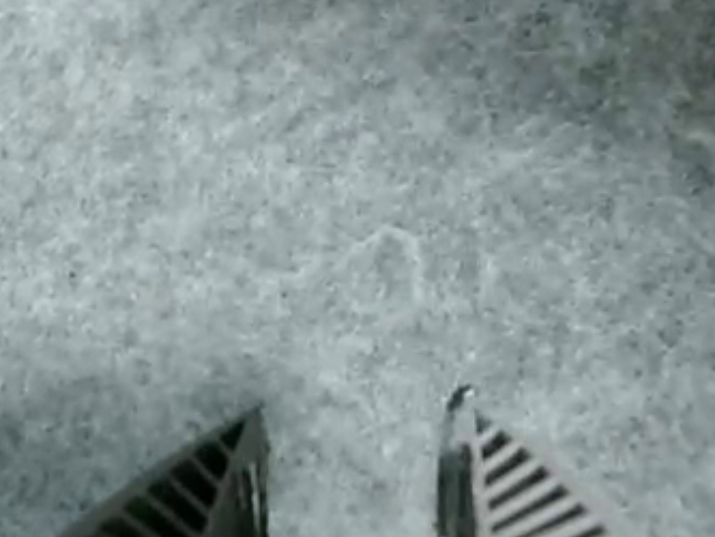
Say the depth of the point at (x=181, y=376).
a) 38.3 cm b) 17.9 cm
b) 17.9 cm
Say the depth of the point at (x=86, y=71).
a) 19.9 cm b) 9.3 cm c) 42.5 cm
a) 19.9 cm
Say the depth of the point at (x=542, y=164).
a) 18.0 cm b) 10.5 cm
a) 18.0 cm
